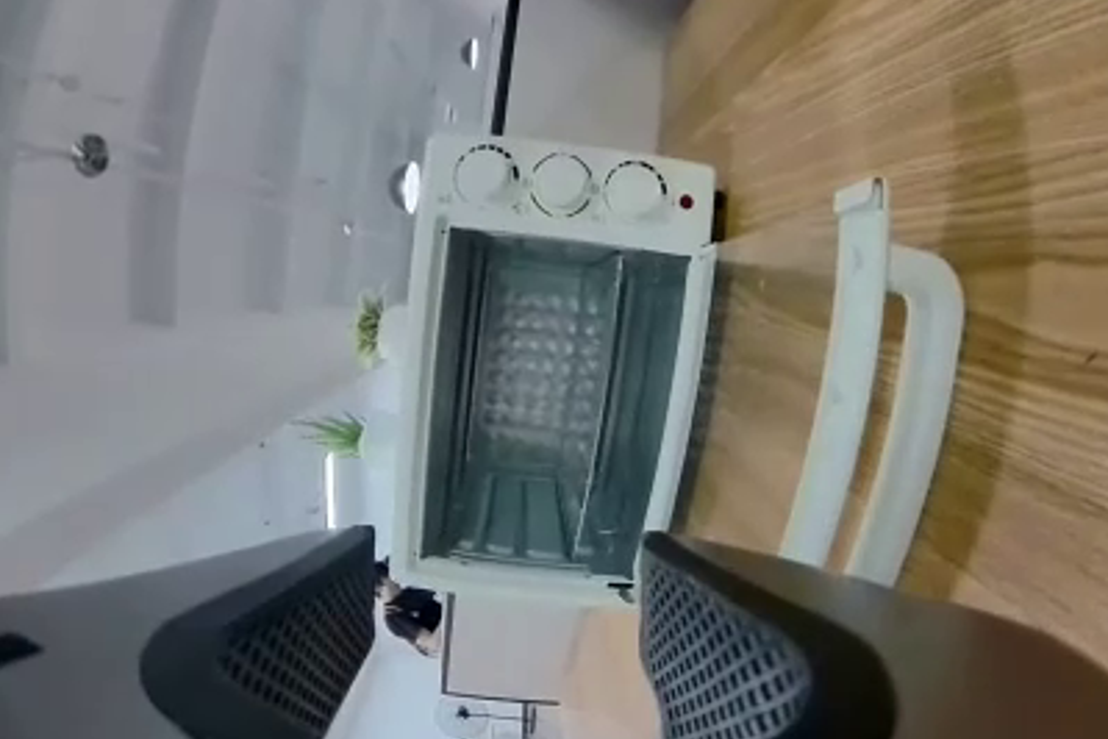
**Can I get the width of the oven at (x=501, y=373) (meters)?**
~0.253 m

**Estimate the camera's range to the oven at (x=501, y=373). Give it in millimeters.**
~582 mm

